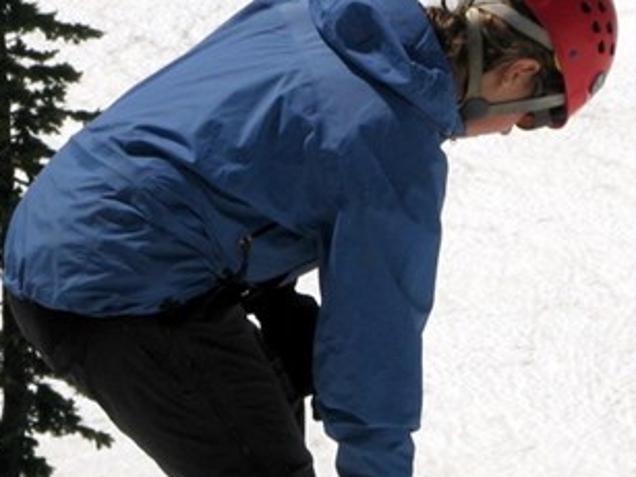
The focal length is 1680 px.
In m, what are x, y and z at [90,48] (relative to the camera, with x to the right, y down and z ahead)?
(-5.01, -4.18, 37.50)

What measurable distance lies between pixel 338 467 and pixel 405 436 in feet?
0.58

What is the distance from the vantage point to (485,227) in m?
26.8

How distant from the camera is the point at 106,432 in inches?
906

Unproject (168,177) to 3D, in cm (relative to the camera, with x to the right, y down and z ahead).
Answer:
(-34, -14, 386)

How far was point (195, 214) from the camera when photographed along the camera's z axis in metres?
3.89

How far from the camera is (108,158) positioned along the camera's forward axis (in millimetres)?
3975

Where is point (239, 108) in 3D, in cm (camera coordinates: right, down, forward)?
(-18, -29, 383)

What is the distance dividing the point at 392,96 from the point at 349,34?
194mm

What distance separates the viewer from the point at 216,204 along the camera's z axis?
388 cm

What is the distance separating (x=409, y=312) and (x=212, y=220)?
505mm

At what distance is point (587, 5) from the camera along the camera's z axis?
4149 mm

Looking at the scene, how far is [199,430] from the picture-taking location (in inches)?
159

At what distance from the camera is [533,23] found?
4083 millimetres

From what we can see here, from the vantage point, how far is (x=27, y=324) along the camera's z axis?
13.9ft

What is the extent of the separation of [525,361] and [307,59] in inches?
746

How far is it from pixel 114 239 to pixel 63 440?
20.5 meters

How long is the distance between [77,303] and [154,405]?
0.30 meters
